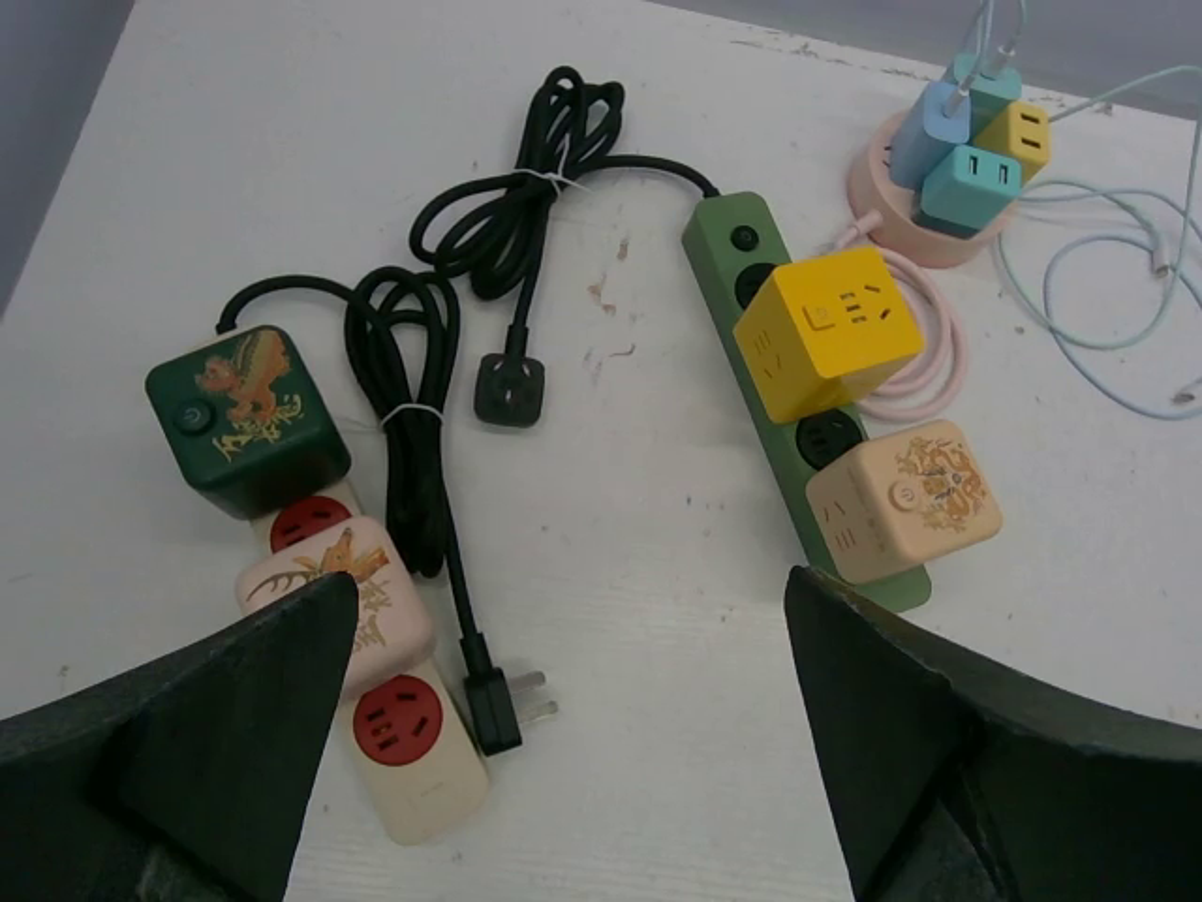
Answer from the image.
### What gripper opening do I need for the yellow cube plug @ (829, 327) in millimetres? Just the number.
81

